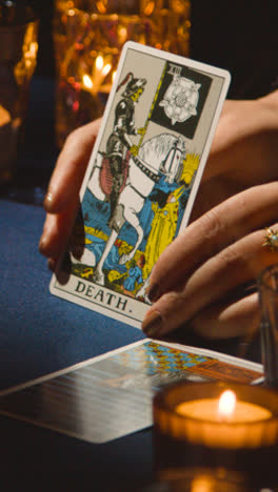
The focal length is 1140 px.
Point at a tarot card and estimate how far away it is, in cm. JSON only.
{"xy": [139, 179], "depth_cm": 55.0}
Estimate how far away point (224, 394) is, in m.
0.381
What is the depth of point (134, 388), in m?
0.453
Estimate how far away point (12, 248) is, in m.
0.628
